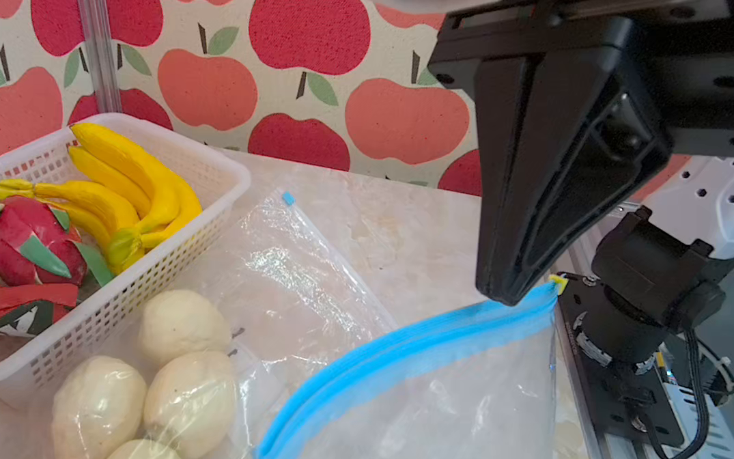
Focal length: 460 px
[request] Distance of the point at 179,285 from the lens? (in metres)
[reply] Roughly 0.463 metres.
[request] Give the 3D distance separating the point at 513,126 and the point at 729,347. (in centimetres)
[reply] Just about 55.9 centimetres.
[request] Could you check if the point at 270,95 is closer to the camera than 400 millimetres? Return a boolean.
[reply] False
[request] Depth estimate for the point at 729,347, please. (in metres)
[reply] Approximately 0.602 metres.
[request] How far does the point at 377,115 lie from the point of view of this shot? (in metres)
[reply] 0.772 metres.
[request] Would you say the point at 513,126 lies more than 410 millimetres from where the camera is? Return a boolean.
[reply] False
